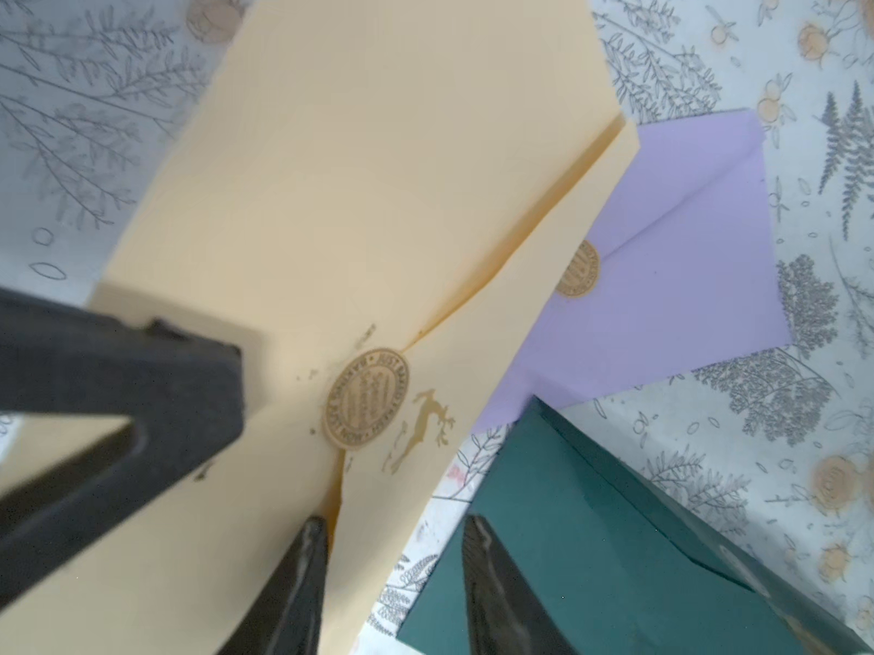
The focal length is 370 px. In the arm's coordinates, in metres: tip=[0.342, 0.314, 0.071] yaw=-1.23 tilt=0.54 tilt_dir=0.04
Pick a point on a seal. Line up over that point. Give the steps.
Seal: pixel (370, 387)
Going straight down, the gripper lands at: (375, 468)
Offset right in the picture ≈ -0.007 m
Offset up in the picture ≈ 0.037 m
Picture right, in the arm's axes = (cos(yaw), sin(yaw)) = (cos(-1.23), sin(-1.23)) = (0.334, -0.942)
Picture up, in the arm's axes = (-sin(yaw), cos(yaw)) = (0.942, 0.334)
Move = offset right * picture right + offset up * picture up = -0.007 * (0.334, -0.942) + 0.037 * (0.942, 0.334) = (0.033, 0.019) m
Target = tip + move = (0.342, 0.314) + (0.033, 0.019) = (0.375, 0.333) m
Distance to move = sqrt(0.033^2 + 0.019^2) = 0.038 m
Lined up to begin with (within 0.02 m)? 0.038 >= 0.02, so no
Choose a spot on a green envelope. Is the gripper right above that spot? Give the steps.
Green envelope: pixel (639, 581)
Going straight down, the gripper lands at: (375, 468)
Offset right in the picture ≈ 0.124 m
Offset up in the picture ≈ -0.055 m
Picture right, in the arm's axes = (cos(yaw), sin(yaw)) = (cos(-1.23), sin(-1.23)) = (0.334, -0.942)
Picture up, in the arm's axes = (-sin(yaw), cos(yaw)) = (0.942, 0.334)
Move = offset right * picture right + offset up * picture up = 0.124 * (0.334, -0.942) + (-0.055) * (0.942, 0.334) = (-0.010, -0.135) m
Target = tip + move = (0.342, 0.314) + (-0.010, -0.135) = (0.332, 0.179) m
Distance to move = sqrt((-0.010)^2 + (-0.135)^2) = 0.135 m
Lined up (within 0.02 m)? 0.135 >= 0.02, so no
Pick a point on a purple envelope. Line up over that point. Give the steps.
Purple envelope: pixel (683, 305)
Going straight down, the gripper lands at: (375, 468)
Offset right in the picture ≈ 0.146 m
Offset up in the picture ≈ 0.064 m
Picture right, in the arm's axes = (cos(yaw), sin(yaw)) = (cos(-1.23), sin(-1.23)) = (0.334, -0.942)
Picture up, in the arm's axes = (-sin(yaw), cos(yaw)) = (0.942, 0.334)
Move = offset right * picture right + offset up * picture up = 0.146 * (0.334, -0.942) + 0.064 * (0.942, 0.334) = (0.109, -0.116) m
Target = tip + move = (0.342, 0.314) + (0.109, -0.116) = (0.451, 0.198) m
Distance to move = sqrt(0.109^2 + (-0.116)^2) = 0.159 m
Lined up to begin with (within 0.02 m)? 0.159 >= 0.02, so no
